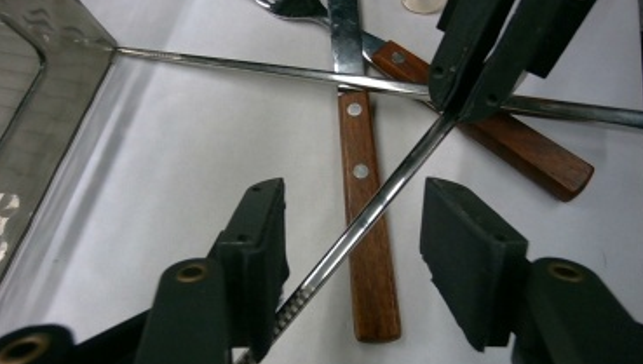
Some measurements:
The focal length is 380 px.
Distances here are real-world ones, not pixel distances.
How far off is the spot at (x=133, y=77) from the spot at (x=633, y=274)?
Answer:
23.1 cm
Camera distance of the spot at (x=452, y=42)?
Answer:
9.8 cm
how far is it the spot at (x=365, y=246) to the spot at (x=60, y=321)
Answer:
12.8 cm
